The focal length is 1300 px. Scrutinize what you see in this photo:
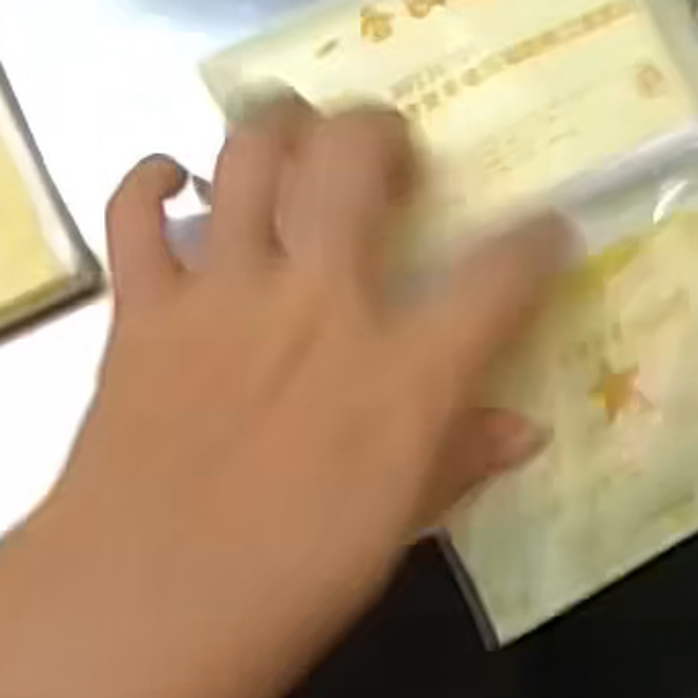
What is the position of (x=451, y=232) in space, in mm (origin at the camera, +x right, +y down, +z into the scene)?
(24, -27, 303)

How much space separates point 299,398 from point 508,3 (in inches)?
4.91

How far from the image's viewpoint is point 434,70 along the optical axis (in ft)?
1.043

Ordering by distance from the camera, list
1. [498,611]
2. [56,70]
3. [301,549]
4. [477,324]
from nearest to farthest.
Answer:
[301,549] → [477,324] → [498,611] → [56,70]

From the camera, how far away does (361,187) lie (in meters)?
0.272

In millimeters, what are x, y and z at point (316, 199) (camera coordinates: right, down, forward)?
(-7, -31, 272)

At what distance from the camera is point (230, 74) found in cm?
31.9

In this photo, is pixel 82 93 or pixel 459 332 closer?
pixel 459 332

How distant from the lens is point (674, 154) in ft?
1.052

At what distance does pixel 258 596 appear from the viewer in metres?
0.250

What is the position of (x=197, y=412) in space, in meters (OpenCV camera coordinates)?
(-0.030, 0.012, 0.258)

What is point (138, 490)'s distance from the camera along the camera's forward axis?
253 mm

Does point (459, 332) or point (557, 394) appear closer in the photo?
point (459, 332)

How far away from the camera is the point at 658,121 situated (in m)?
0.318

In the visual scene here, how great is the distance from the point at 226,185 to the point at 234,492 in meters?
0.065

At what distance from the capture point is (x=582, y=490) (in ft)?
1.039

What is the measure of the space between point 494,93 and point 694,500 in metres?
0.112

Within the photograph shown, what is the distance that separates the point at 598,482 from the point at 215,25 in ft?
0.556

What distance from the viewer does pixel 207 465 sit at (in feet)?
0.830

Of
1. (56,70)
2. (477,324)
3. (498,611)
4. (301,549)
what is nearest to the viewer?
(301,549)

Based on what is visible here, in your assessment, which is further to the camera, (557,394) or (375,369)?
(557,394)

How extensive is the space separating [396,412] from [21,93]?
0.143 meters

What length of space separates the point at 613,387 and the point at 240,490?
0.363 ft
